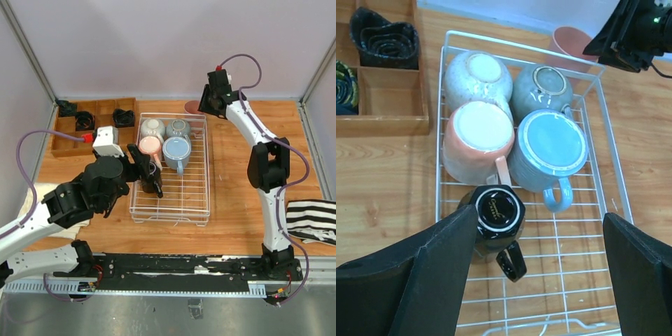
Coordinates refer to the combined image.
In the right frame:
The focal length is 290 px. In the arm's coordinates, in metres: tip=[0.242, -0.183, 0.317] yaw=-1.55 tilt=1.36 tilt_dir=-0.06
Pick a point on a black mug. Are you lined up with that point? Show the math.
Black mug: pixel (496, 215)
Going straight down, the gripper lands at: (462, 285)
Offset right in the picture ~ 0.006 m
Offset up in the picture ~ 0.050 m
Picture right, in the arm's axes = (cos(yaw), sin(yaw)) = (cos(-1.55), sin(-1.55)) = (0.021, -1.000)
Picture up, in the arm's axes = (-sin(yaw), cos(yaw)) = (1.000, 0.021)
Move = offset right * picture right + offset up * picture up = 0.006 * (0.021, -1.000) + 0.050 * (1.000, 0.021) = (0.050, -0.005) m
Goal = tip + move = (0.242, -0.183) + (0.050, -0.005) = (0.292, -0.188) m
Length of the move = sqrt(0.050**2 + (-0.005)**2) = 0.050 m
Lined up (within 0.02 m)? 0.050 >= 0.02, so no
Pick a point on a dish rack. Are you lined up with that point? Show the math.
Dish rack: pixel (575, 253)
Going straight down, the gripper lands at: (462, 285)
Offset right in the picture ~ 0.175 m
Offset up in the picture ~ 0.063 m
Picture right, in the arm's axes = (cos(yaw), sin(yaw)) = (cos(-1.55), sin(-1.55)) = (0.021, -1.000)
Picture up, in the arm's axes = (-sin(yaw), cos(yaw)) = (1.000, 0.021)
Move = offset right * picture right + offset up * picture up = 0.175 * (0.021, -1.000) + 0.063 * (1.000, 0.021) = (0.067, -0.174) m
Goal = tip + move = (0.242, -0.183) + (0.067, -0.174) = (0.309, -0.357) m
Length of the move = sqrt(0.067**2 + (-0.174)**2) = 0.186 m
Lined up (within 0.02 m)? 0.186 >= 0.02, so no
